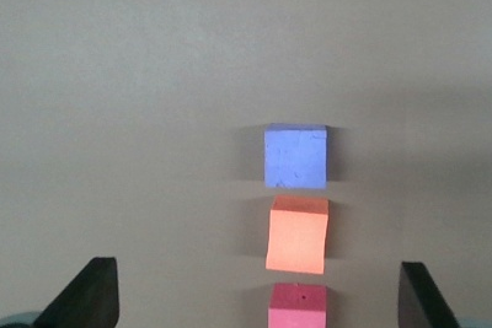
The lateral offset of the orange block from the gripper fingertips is 2 centimetres to the right.
